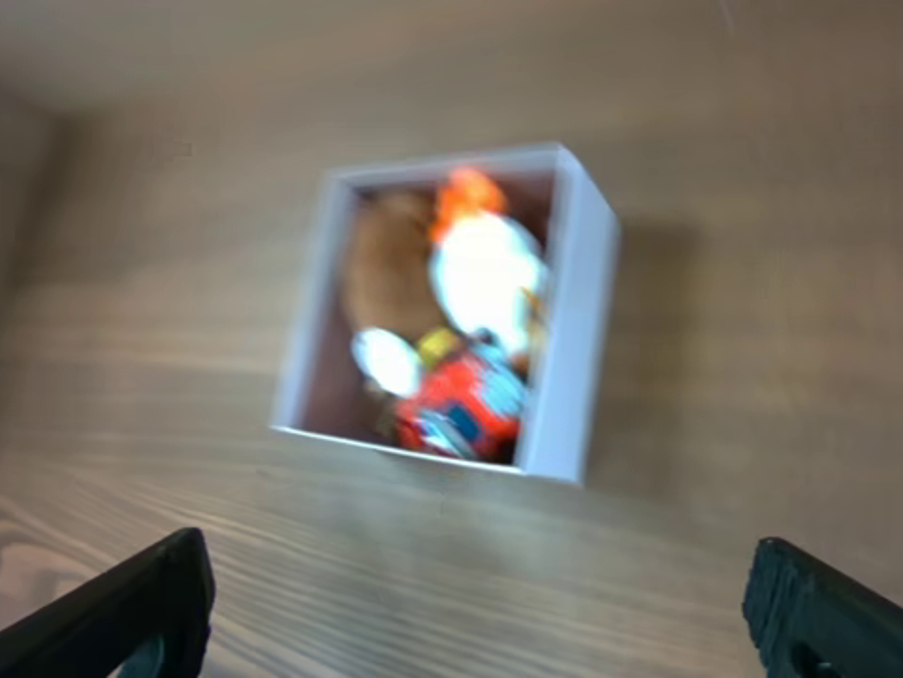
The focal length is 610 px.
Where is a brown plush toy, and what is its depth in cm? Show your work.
Location: (390, 302)
Edge pixels: (381, 194), (397, 334)
Size in the image = sqrt((397 - 381)^2 + (334 - 194)^2) = 141 px
Real size ≈ 10.4 cm
Depth = focal length * real size / size in the image = 610 * 10.4 / 141 = 45.0 cm
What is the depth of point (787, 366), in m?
0.362
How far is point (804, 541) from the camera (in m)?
0.334
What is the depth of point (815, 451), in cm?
34.3
